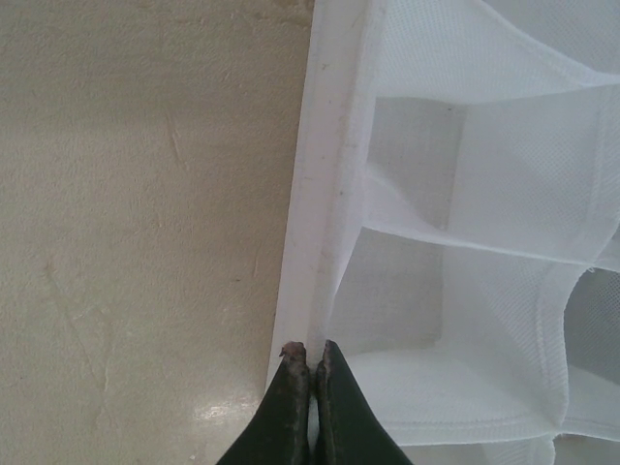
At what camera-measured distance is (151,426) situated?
0.591ft

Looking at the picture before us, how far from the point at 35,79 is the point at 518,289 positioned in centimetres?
23.4

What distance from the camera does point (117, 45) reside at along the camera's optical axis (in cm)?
15.0

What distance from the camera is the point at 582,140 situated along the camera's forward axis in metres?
0.18

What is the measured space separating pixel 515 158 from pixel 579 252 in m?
0.06

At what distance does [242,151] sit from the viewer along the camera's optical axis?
16.7cm

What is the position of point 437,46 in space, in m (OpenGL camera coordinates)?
(0.055, 0.077, -0.158)

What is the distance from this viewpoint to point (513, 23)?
0.16 meters

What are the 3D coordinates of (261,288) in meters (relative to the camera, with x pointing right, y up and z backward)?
(-0.021, -0.028, -0.179)

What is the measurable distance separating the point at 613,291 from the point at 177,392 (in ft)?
0.78

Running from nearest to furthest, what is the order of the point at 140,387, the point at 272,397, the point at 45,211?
the point at 272,397 < the point at 45,211 < the point at 140,387

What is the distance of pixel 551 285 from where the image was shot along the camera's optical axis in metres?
0.19

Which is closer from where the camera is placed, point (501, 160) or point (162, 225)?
point (162, 225)

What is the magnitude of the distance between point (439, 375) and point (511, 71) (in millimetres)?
150

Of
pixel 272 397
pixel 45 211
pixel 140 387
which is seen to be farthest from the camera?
pixel 140 387

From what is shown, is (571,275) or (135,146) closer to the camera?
(135,146)

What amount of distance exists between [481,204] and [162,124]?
15.5 cm

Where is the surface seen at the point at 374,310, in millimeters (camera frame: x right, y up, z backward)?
(35, -41, -191)

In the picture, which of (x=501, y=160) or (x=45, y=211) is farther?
(x=501, y=160)

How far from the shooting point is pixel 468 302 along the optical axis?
0.20 m

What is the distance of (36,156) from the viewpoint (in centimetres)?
15.1

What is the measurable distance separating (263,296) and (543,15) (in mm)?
177

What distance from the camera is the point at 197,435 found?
185mm
